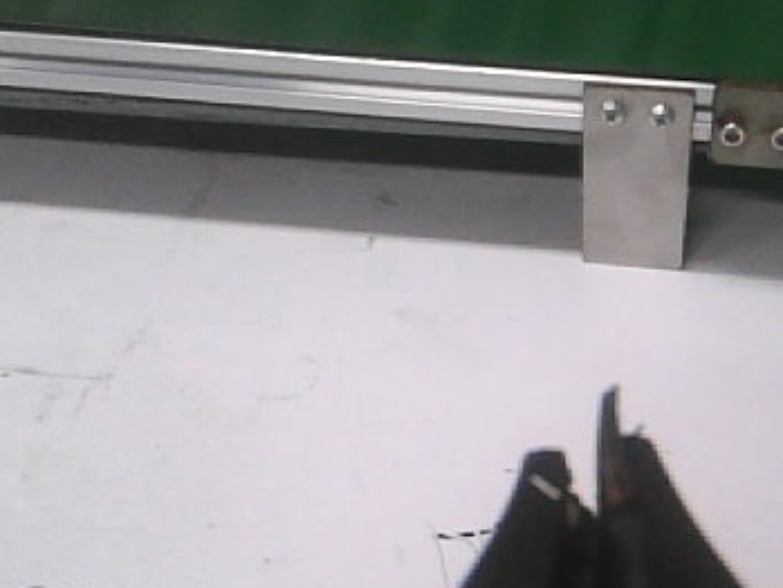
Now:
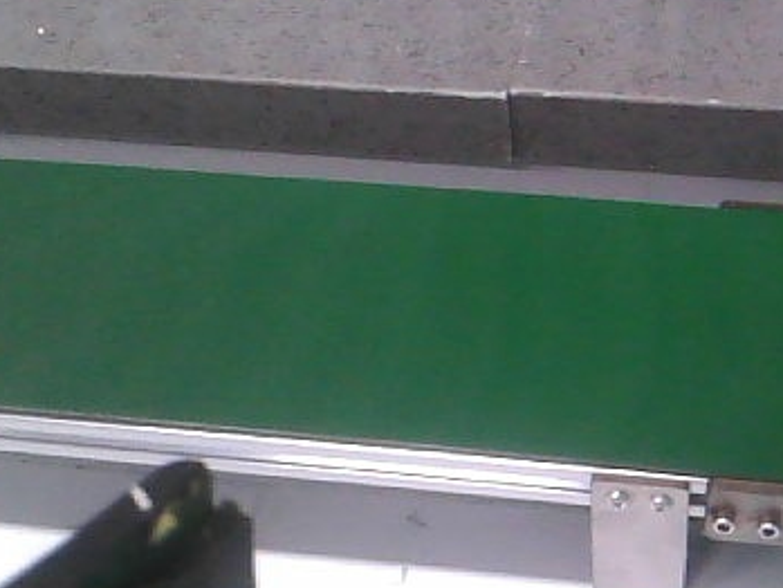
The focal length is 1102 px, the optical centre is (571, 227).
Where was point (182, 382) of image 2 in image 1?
[122, 4]
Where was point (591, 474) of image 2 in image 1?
[582, 83]
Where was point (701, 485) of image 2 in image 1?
[707, 93]
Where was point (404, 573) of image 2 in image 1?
[371, 241]
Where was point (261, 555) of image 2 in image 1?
[216, 225]
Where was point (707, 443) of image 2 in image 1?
[713, 58]
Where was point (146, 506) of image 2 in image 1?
on the gripper
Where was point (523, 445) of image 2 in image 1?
[507, 58]
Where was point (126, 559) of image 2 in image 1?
on the gripper
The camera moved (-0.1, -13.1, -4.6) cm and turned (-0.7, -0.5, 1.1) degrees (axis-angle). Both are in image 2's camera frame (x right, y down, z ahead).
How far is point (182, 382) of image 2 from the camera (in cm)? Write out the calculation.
In image 1: (122, 4)
Lens distortion: small
With the camera's turn undone = (122, 4) rotated by (0.7, 0.5, -1.1) degrees = (128, -1)
Shift in y = -1 - 382 = -383 px
Pixels from centre = -1 - 227 = -228 px
Depth = (focal length * move down - pixels from centre * move ahead) / shift = (1102 * (-13.1) - (-228) * (-4.6)) / (-383) = (-14436.2 - 1048.8) / (-383) = -15485 / (-383) = 40.4 cm
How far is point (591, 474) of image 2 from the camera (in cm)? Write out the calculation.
In image 1: (582, 83)
Lens distortion: small
With the camera's turn undone = (582, 83) rotated by (0.7, 0.5, -1.1) degrees = (589, 69)
Shift in y = 69 - 474 = -405 px
Pixels from centre = 69 - 227 = -158 px
Depth = (focal length * move down - pixels from centre * move ahead) / shift = (1102 * (-13.1) - (-158) * (-4.6)) / (-405) = (-14436.2 - 726.8) / (-405) = -15163 / (-405) = 37.4 cm
